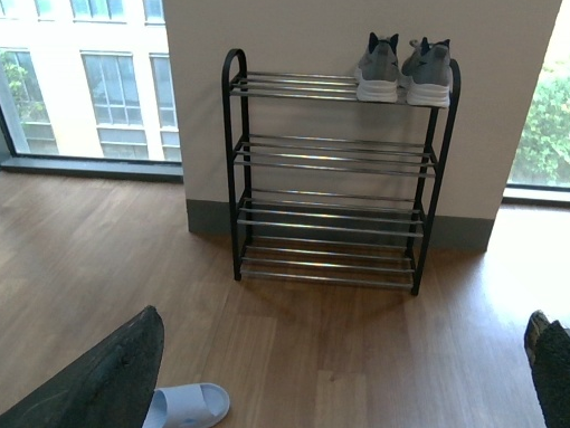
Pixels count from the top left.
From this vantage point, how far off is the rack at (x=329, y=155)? Approximately 120.2 centimeters.
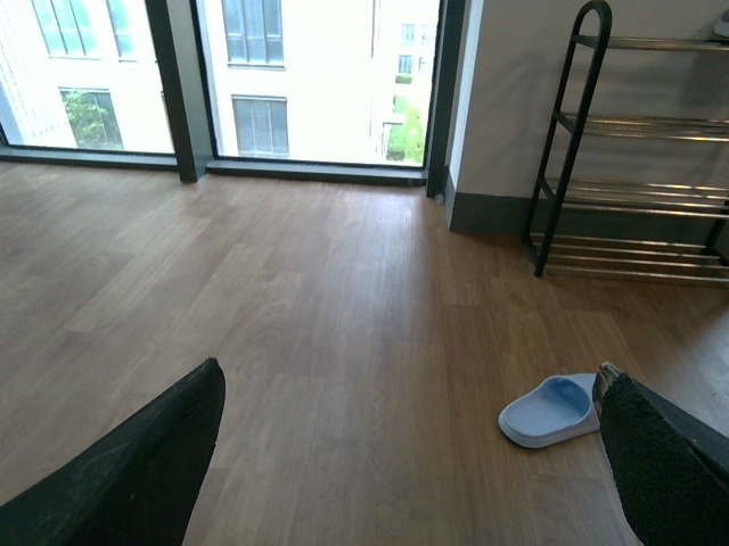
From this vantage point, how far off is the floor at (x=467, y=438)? Approximately 69.3 centimeters.
